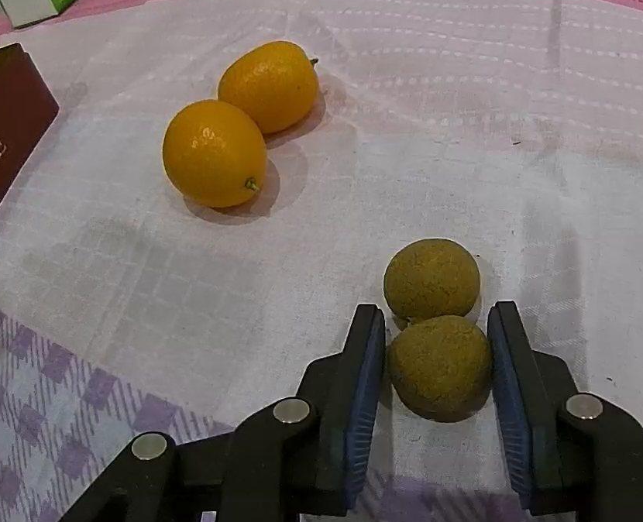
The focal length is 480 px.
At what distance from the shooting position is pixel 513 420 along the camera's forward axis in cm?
8.2

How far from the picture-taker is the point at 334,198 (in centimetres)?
16.1

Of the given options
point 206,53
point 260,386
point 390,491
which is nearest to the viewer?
point 390,491

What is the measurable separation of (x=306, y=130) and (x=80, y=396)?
131 mm

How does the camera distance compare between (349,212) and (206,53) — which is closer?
(349,212)

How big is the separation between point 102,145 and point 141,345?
4.65 inches

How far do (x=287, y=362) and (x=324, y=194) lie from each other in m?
0.060

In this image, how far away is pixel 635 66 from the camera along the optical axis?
6.35 inches

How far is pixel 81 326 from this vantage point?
6.29 inches

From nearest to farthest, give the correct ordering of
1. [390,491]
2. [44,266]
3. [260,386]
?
1. [390,491]
2. [260,386]
3. [44,266]

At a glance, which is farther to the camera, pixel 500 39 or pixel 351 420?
pixel 500 39

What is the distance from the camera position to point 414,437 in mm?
113

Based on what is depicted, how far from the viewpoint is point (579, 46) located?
17.6cm

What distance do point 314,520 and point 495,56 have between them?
189 mm

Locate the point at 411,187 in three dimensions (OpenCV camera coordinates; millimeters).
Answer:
(30, -24, 155)

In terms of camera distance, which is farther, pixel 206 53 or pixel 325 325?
pixel 206 53

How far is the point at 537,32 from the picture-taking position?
0.617 ft

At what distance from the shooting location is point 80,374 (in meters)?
0.149

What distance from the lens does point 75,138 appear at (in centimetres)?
23.0

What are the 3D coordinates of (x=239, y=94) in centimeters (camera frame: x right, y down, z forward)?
(-3.2, -6.0, 16.9)

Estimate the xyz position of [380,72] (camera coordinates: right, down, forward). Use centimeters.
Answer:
(2.4, -8.1, 19.4)

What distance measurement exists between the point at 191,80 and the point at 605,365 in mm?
222

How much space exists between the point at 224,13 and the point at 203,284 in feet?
0.636
